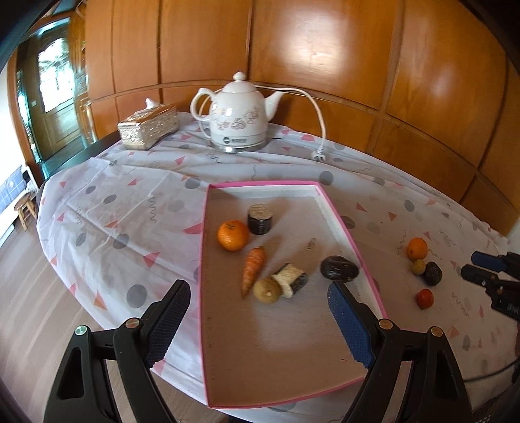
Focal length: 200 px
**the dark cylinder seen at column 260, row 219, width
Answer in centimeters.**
3.5

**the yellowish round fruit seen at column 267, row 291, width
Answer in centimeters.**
2.7

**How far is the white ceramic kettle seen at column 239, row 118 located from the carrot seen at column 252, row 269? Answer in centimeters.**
34.8

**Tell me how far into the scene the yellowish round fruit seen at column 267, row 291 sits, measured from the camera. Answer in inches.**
7.8

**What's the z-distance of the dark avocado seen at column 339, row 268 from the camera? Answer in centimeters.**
20.8

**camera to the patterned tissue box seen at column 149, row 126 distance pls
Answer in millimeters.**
456

